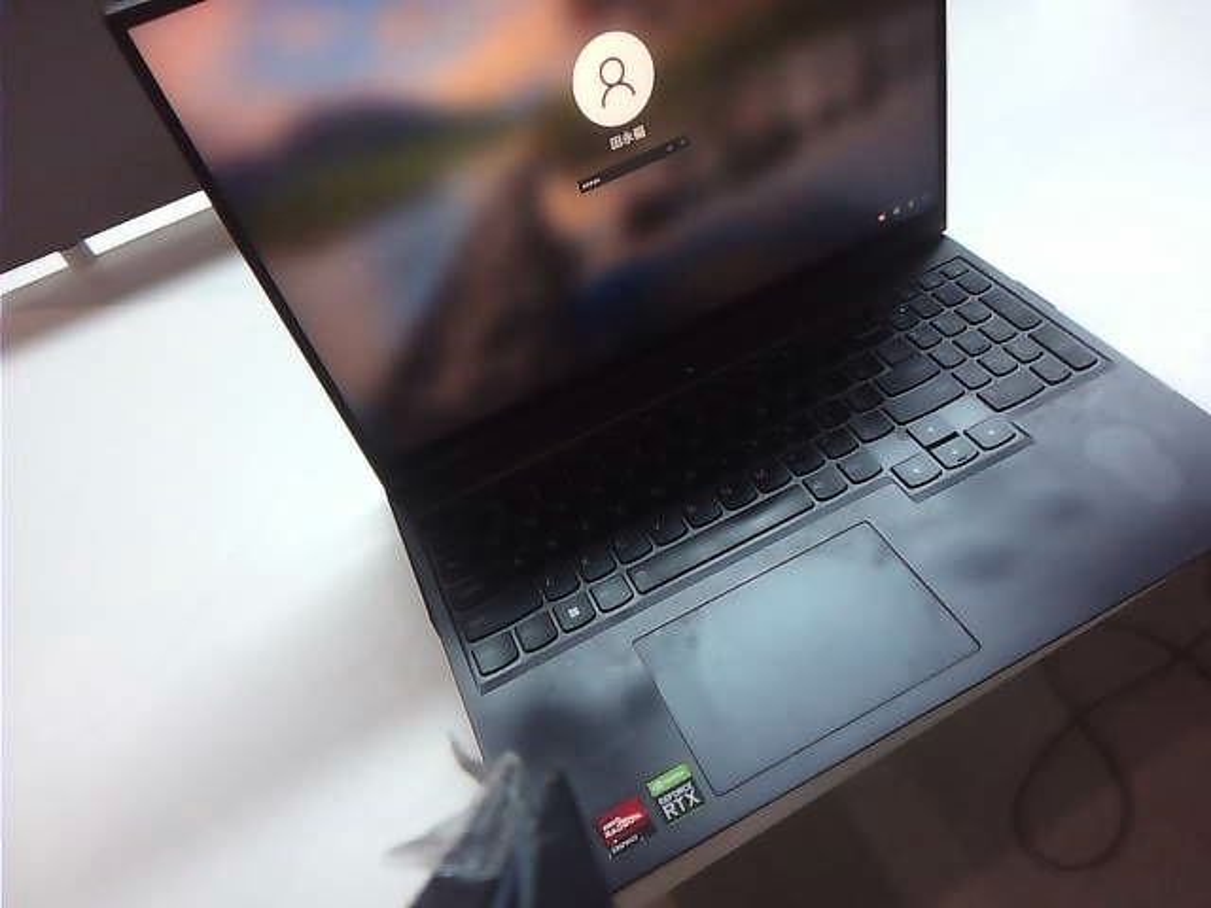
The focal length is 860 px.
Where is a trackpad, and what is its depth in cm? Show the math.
Position in the image: (788, 657)
Edges: (676, 718), (922, 584)
Apparent size = sqrt((922 - 676)**2 + (718 - 584)**2) = 280 px
Real size ~ 11.7 cm
Distance = focal length * real size / apparent size = 860 * 11.7 / 280 = 35.9 cm
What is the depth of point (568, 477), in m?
0.442
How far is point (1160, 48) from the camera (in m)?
0.647
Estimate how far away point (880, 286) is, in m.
0.490
